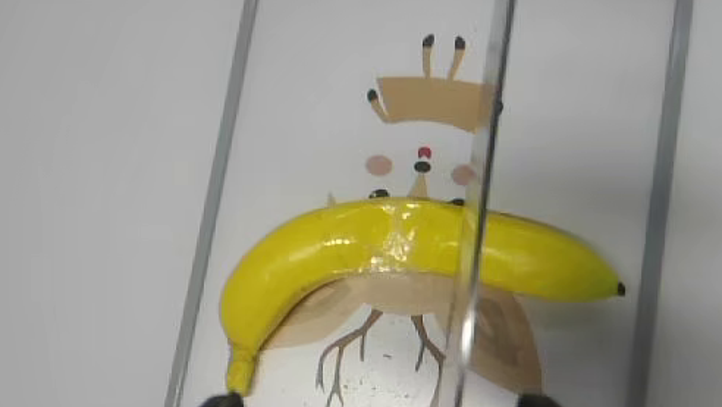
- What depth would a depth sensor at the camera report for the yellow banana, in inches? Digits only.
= 12.7
